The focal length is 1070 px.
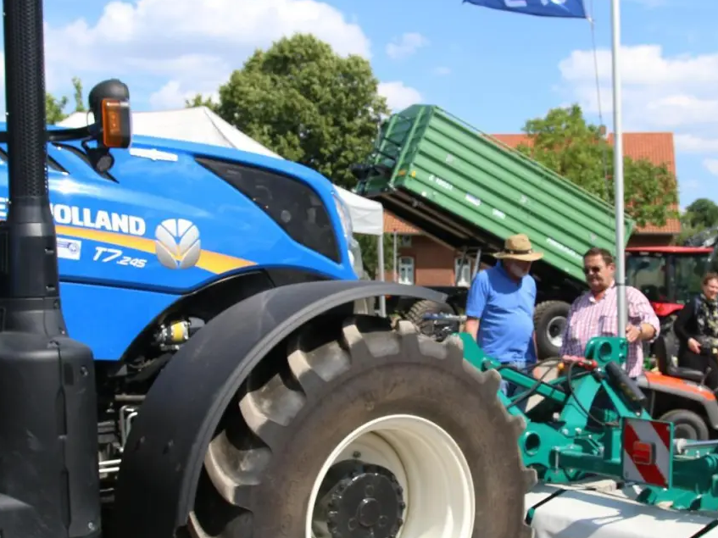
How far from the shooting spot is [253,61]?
117ft

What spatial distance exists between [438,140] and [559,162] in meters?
13.4

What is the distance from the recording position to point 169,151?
428cm

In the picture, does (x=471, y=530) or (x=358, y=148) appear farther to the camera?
(x=358, y=148)

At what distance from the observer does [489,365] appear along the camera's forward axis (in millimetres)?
5309

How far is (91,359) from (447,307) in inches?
75.9

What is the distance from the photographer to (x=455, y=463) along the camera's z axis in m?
3.60

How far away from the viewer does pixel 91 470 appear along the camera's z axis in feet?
10.00

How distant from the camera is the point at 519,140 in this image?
162 feet

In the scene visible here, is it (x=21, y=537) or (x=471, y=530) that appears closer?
(x=21, y=537)

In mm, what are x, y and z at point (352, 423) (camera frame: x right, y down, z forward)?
(-20, 476, 3277)

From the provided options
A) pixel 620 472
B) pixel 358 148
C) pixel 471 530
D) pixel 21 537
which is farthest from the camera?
pixel 358 148

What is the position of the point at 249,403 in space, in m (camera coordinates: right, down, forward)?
(-0.32, 0.40, 3.15)

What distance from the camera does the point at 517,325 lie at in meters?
6.39

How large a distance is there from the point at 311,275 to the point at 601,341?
1.58m

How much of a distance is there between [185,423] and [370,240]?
26861 millimetres

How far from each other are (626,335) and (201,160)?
310 cm

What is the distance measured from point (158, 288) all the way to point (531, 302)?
10.00 feet

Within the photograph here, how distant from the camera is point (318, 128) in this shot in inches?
1290

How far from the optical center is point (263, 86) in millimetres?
33456

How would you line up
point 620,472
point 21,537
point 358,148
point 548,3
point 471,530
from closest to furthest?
point 21,537, point 471,530, point 620,472, point 548,3, point 358,148

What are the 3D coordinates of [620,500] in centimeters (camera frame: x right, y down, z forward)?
(120, 106, 479)
